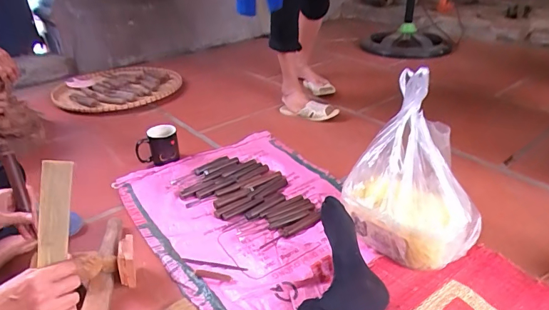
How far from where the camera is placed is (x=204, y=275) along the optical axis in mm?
762

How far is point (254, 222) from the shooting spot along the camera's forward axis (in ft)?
2.964

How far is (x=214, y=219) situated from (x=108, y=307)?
0.969ft

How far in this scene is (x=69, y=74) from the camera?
4.785 feet

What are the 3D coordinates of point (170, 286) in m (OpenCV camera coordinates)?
(-0.195, 0.245, 0.756)

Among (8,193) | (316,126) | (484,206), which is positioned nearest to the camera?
(8,193)

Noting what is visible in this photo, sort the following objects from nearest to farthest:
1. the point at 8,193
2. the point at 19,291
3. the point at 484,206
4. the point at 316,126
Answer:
1. the point at 19,291
2. the point at 8,193
3. the point at 484,206
4. the point at 316,126

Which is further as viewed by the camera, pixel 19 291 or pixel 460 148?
pixel 460 148

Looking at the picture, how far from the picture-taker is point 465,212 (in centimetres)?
73.6

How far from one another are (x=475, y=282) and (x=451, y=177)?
196 mm

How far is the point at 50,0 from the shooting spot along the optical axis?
1285 millimetres

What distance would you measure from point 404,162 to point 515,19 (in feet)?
5.986

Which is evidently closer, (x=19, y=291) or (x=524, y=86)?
(x=19, y=291)

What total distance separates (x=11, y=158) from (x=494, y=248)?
35.63 inches

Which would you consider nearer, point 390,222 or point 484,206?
point 390,222

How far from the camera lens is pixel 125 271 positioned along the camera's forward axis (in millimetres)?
717

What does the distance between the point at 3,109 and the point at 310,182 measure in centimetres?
80.8

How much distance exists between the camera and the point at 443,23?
81.41 inches

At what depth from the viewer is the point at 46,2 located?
1.296 metres

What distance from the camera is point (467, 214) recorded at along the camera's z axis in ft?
2.425

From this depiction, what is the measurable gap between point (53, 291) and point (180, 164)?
588mm

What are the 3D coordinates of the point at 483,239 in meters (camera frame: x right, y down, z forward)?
(0.424, 0.171, 0.822)

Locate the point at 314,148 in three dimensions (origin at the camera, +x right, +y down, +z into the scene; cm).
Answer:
(13.3, -2.2, 134.1)
